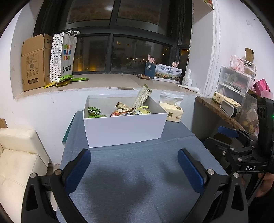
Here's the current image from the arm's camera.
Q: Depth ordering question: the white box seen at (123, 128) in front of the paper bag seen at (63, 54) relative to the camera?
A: yes
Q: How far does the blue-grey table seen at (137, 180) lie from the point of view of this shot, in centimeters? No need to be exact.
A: approximately 26 centimeters
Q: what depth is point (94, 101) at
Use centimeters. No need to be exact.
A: approximately 45 centimeters
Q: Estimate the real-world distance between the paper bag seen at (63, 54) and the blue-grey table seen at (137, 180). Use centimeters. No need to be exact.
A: approximately 92 centimeters
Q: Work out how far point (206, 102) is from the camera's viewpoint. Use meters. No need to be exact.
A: approximately 0.64 meters
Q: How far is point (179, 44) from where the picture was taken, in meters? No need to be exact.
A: approximately 0.91 meters
